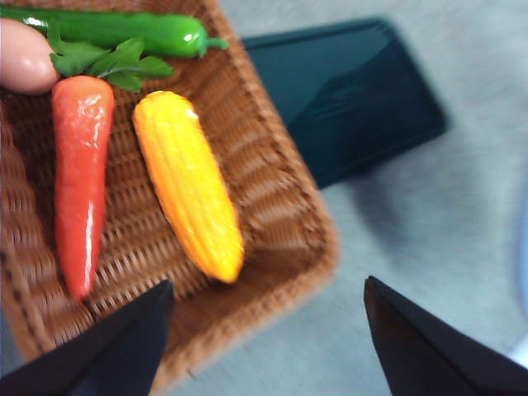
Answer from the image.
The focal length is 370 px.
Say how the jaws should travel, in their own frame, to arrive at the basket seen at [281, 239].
0.8 cm to the right / 6.0 cm down / 15.4 cm forward
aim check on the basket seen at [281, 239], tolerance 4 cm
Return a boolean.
False
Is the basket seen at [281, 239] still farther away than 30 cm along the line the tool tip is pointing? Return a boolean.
False
